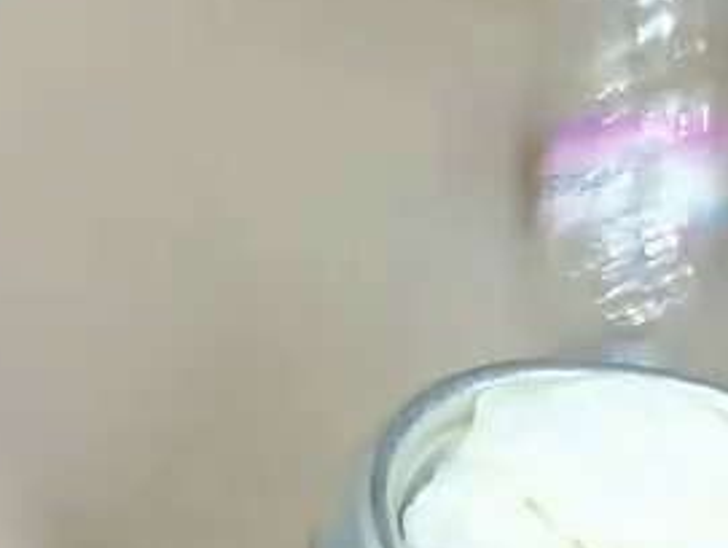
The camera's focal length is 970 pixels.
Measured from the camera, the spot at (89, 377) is 32.8 cm away.
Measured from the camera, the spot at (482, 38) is 32.8 cm away.
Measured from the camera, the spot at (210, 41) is 32.8 cm away.
